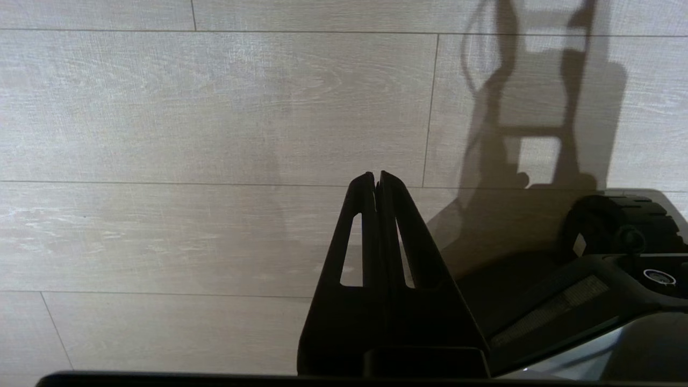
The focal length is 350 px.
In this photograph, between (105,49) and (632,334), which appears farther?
(105,49)

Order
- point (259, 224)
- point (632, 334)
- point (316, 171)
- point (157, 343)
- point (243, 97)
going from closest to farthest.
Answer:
point (632, 334)
point (243, 97)
point (316, 171)
point (259, 224)
point (157, 343)

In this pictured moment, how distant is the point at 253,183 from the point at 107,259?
0.937ft

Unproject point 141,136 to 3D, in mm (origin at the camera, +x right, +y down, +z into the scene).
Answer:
(-275, -82, 468)

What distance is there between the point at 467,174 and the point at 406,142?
98 millimetres

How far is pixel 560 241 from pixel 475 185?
162 mm

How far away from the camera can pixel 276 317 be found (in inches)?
23.33

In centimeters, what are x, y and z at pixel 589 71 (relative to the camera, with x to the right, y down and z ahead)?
(29.5, -15.2, 42.2)

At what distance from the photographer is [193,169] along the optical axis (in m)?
0.48

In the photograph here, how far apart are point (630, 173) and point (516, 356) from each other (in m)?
0.33

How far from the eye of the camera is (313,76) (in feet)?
1.42

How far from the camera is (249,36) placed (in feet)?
1.36

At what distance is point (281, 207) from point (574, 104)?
0.41m

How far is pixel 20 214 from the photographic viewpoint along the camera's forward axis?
526mm

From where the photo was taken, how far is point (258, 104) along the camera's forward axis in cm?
44.7

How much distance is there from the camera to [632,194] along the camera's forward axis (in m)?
0.49

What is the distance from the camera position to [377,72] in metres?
0.43

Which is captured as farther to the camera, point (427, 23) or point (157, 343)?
point (157, 343)

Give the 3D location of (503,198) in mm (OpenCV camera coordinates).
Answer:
(222, 2, 494)

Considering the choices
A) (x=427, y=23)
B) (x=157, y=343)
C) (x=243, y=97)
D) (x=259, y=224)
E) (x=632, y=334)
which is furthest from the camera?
(x=157, y=343)

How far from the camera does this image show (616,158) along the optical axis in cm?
46.7

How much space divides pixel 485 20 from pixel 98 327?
774 millimetres
